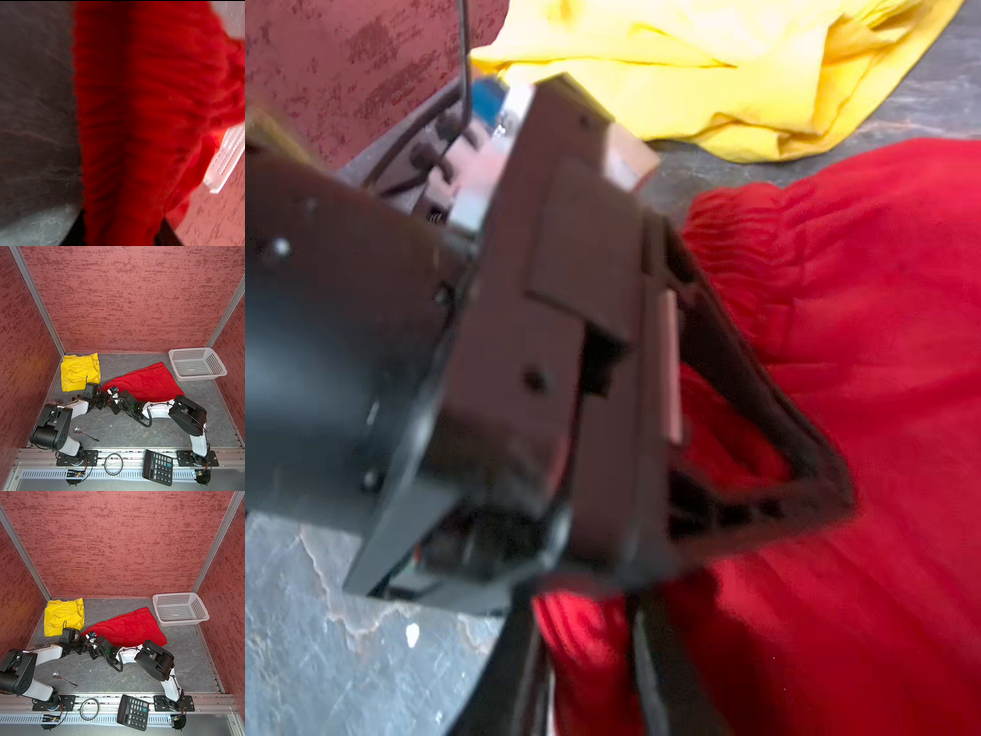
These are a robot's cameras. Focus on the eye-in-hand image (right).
Centering the claw on the red shorts at x=977, y=361 means moving it 4.8 inches to the right and 0.8 inches up.
The remaining forward travel before the fingers are even with the red shorts at x=977, y=361 is 2.1 inches.
